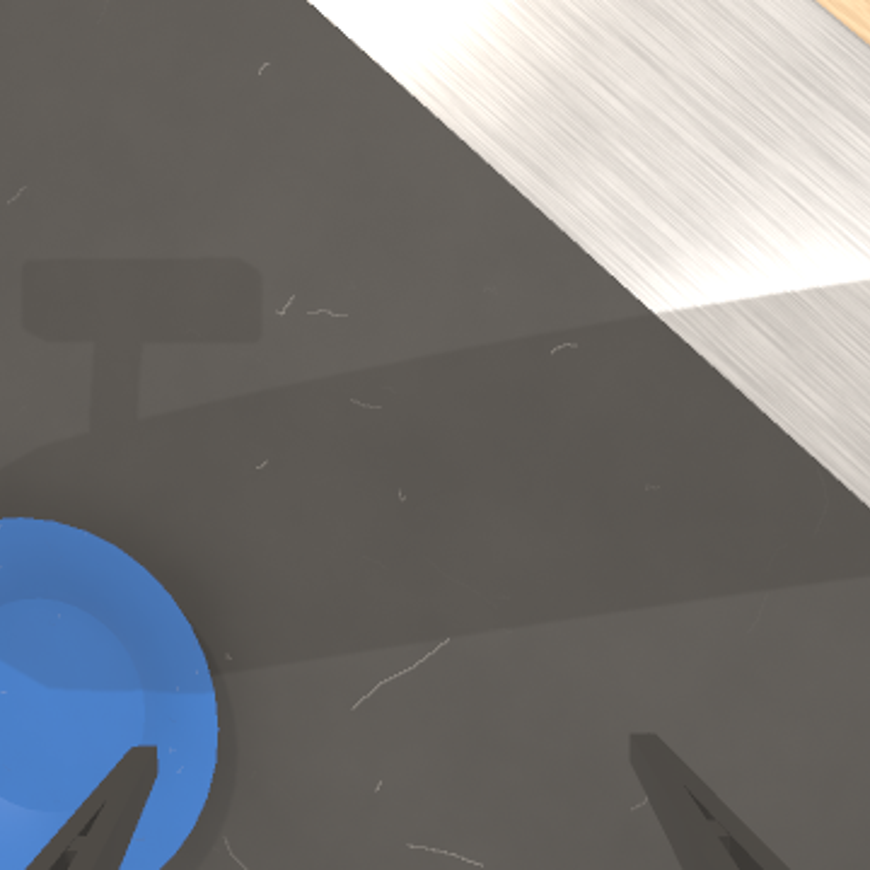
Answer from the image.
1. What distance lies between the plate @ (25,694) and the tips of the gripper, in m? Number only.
0.251
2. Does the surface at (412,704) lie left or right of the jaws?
right
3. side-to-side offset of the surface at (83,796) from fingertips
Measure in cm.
11.6 left
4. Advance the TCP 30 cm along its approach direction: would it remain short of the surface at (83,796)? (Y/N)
N.
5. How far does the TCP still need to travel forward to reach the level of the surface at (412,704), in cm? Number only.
17.2
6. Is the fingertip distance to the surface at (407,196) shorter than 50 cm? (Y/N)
Y.
